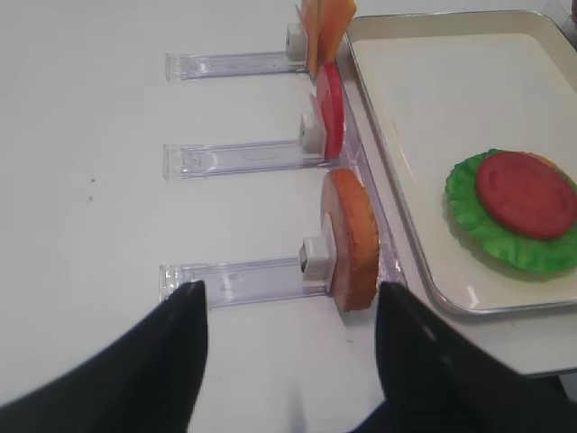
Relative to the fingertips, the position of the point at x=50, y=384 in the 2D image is lower.
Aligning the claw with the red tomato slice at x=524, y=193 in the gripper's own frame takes 0.19 m right and 0.06 m down.
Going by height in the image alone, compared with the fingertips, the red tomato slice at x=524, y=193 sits higher.
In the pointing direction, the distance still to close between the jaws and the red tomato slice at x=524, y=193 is 0.23 m.
